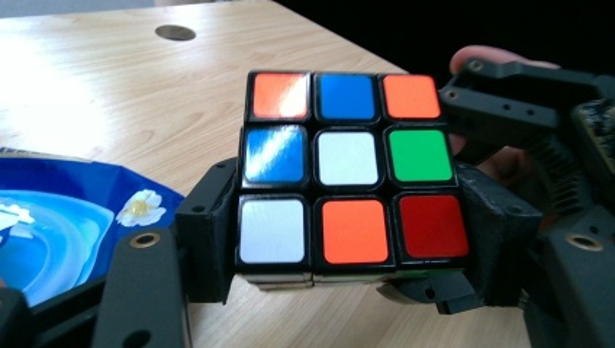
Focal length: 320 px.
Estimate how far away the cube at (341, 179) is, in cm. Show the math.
True size ≈ 5.7 cm
Endpoints: (238, 179), (456, 179)
Size in the image = 456 - 238 = 218 px
Depth = focal length × true size / size in the image = 320 × 5.7 / 218 = 8.4 cm
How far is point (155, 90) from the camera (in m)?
0.307
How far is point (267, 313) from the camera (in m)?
0.178
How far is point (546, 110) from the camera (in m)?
0.131
